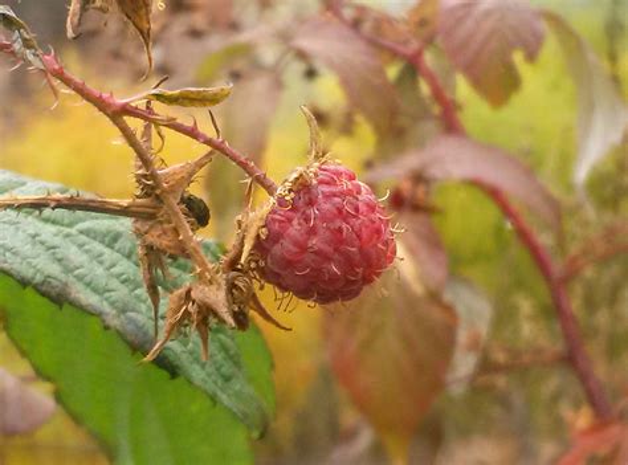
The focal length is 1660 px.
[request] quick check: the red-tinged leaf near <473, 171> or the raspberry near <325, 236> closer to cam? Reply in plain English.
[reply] That would be the raspberry.
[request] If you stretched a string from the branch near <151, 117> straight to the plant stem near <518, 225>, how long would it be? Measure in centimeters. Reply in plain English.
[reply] Straight line: 16.9 centimeters.
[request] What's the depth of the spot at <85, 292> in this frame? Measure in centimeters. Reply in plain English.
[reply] The depth is 20.9 centimeters.
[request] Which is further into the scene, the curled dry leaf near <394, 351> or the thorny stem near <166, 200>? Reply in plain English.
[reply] The more distant is the curled dry leaf.
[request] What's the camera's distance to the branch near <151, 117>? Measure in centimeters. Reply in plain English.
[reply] About 19.6 centimeters from the camera.
